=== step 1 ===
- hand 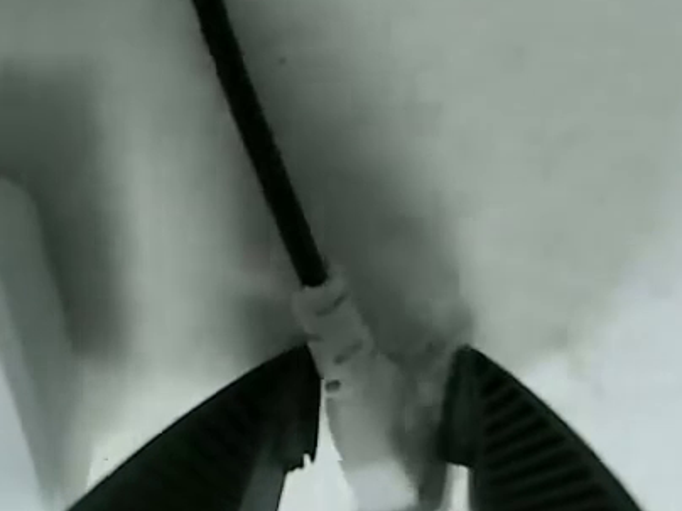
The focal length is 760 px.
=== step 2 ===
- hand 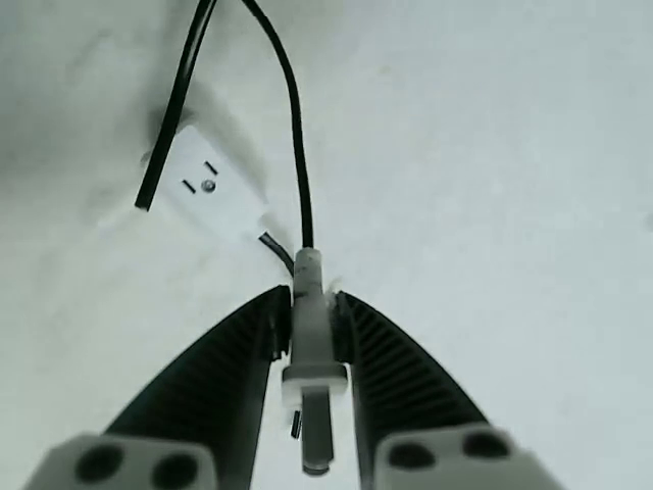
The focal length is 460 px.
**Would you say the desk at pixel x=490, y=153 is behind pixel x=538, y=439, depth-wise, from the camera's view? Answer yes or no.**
no

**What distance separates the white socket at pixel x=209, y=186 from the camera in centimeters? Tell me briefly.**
Approximately 19.2 centimetres.

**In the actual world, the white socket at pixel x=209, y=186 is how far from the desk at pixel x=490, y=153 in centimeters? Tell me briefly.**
13.0 centimetres

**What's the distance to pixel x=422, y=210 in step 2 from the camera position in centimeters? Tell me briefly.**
22.4 centimetres or so.

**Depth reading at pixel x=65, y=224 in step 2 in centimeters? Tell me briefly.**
Around 20.2 centimetres.

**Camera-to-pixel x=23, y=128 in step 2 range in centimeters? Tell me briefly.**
The depth is 18.7 centimetres.

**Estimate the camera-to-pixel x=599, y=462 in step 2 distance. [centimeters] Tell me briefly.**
Estimated at 30.3 centimetres.

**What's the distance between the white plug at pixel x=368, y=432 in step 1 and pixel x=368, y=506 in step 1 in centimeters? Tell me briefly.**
Around 1.1 centimetres.

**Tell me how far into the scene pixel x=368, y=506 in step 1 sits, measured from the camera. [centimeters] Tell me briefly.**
Pixel x=368, y=506 in step 1 sits about 10.3 centimetres away.

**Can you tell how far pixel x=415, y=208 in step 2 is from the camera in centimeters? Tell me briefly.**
Around 22.3 centimetres.

